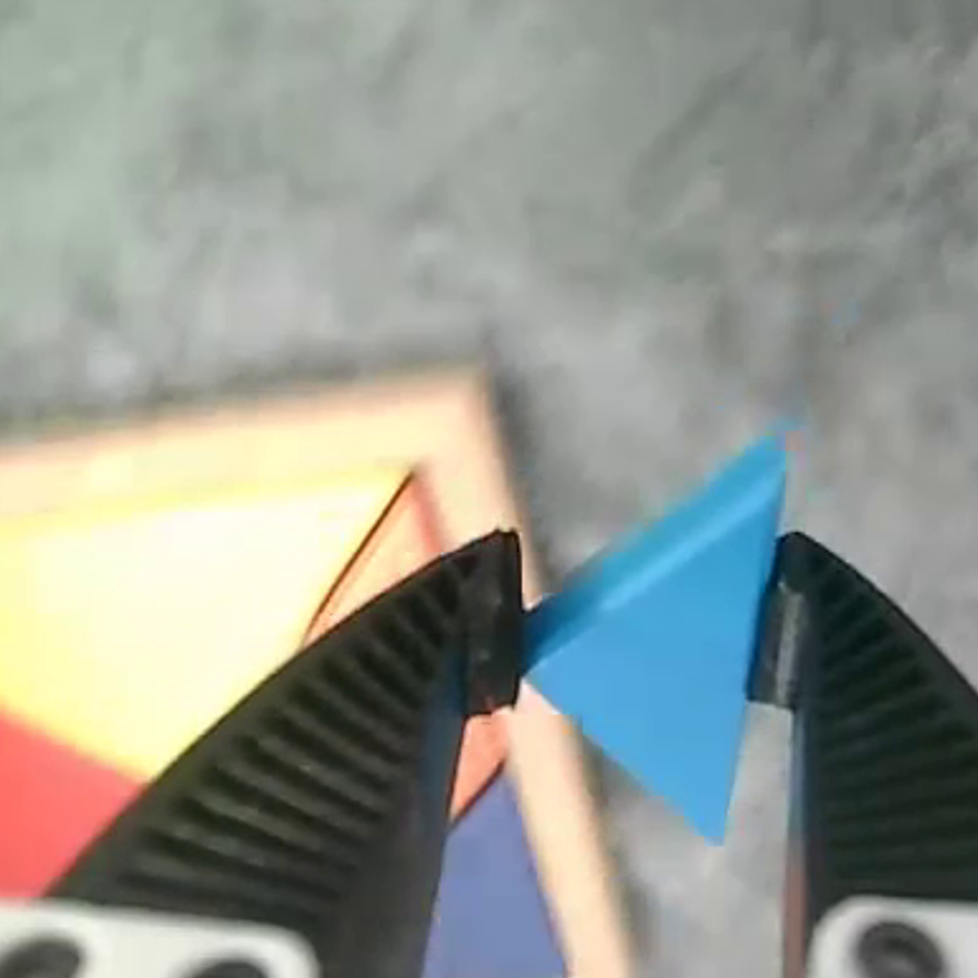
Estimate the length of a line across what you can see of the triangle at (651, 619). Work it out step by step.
True size: about 2.3 cm
Opposite edges: (543, 600), (755, 638)
Apparent size = sqrt((755 - 543)^2 + (638 - 600)^2) = 215 px
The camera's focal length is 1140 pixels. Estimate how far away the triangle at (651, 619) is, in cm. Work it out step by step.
Depth = focal length * true size / apparent size = 1140 * 2.3 / 215 = 12.2 cm
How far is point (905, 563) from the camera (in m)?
0.165
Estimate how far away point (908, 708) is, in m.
0.099
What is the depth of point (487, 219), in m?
0.145
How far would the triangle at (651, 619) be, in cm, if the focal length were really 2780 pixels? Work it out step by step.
Depth = focal length * true size / apparent size = 2780 * 2.3 / 215 = 29.7 cm
